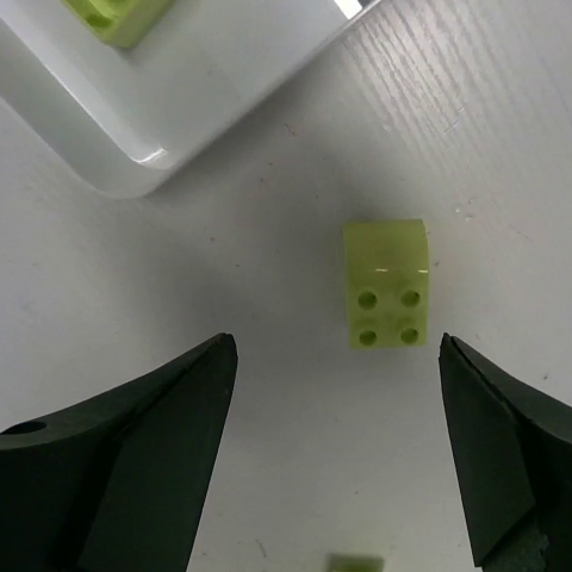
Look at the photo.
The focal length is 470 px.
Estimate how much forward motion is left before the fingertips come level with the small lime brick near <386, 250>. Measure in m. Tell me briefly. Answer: About 0.042 m, forward only.
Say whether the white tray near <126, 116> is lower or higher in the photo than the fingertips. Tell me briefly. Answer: In the photo, the white tray near <126, 116> appears higher than the fingertips.
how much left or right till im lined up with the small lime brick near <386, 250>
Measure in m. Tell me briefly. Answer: Best guess: 0.017 m to the right.
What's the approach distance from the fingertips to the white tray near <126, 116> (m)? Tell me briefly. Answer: It's 0.067 m.
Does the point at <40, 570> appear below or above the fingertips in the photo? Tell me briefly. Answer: The point at <40, 570> appears below the fingertips in the photo.
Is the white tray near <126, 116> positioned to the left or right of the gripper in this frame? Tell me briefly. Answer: Hmm, left.
